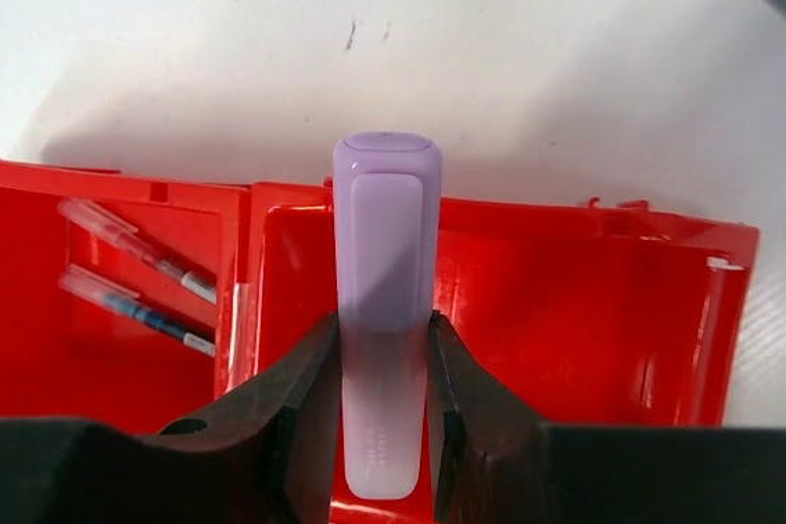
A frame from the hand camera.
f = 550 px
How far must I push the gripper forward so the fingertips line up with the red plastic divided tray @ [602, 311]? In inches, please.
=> About 2 in.
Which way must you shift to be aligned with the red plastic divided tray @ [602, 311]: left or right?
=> Right.
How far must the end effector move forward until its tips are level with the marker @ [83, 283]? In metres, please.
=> About 0.10 m.
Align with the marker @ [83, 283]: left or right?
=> Left.
